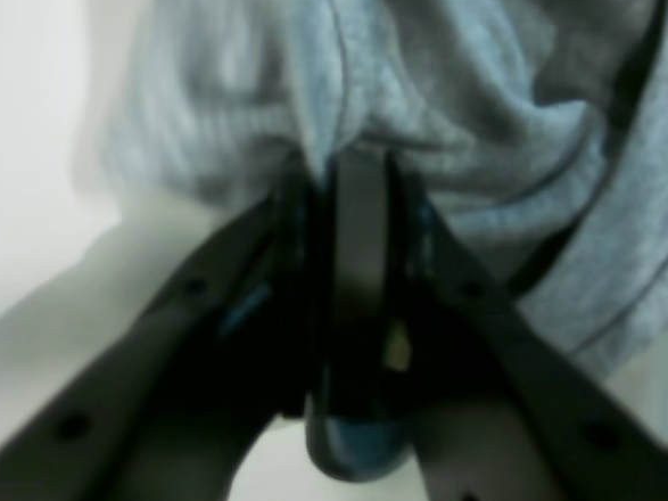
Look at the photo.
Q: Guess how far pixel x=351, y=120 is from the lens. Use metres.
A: Approximately 0.125 m.
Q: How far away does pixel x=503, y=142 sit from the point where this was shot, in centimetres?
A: Approximately 13.5 cm.
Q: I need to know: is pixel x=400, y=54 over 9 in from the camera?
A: No.
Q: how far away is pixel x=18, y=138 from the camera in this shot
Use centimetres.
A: Approximately 11.8 cm.
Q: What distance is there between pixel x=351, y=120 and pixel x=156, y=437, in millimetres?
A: Approximately 78 mm.
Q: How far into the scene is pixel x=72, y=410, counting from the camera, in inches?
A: Approximately 2.6 in.
